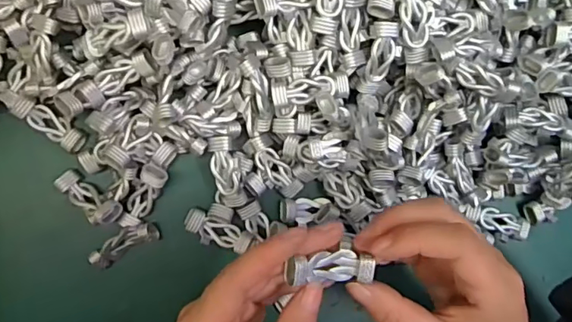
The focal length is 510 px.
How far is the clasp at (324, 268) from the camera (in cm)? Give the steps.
Edges: (284, 269), (375, 265)
True size: about 4.2 cm
Size in pixels = sqrt((375 - 284)^2 + (269 - 265)^2) = 91 px
Distance from the camera = focal length * true size / size in pixels = 510 * 4.2 / 91 = 23.5 cm
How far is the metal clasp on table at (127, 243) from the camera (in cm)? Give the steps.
Edges: (89, 263), (156, 225)
True size: about 4.7 cm
Size in pixels = sqrt((156 - 89)^2 + (263 - 225)^2) = 77 px
Distance from the camera = focal length * true size / size in pixels = 510 * 4.7 / 77 = 31.1 cm
